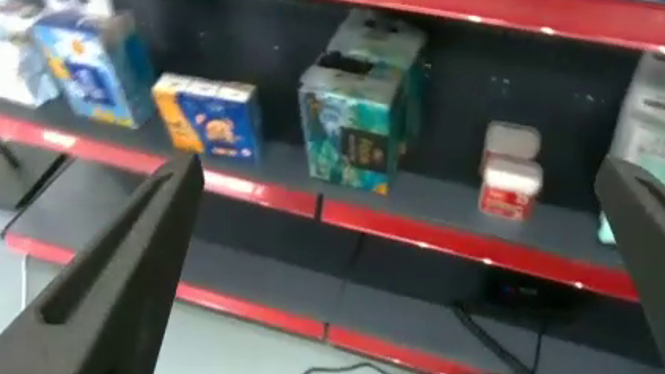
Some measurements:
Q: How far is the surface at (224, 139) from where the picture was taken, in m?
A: 0.844m
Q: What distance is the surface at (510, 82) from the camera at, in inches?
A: 33.2in
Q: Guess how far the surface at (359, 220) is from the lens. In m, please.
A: 0.815m
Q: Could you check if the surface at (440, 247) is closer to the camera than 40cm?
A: no
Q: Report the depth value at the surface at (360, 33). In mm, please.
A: 780mm
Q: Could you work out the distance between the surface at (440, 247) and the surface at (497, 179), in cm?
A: 13.3cm
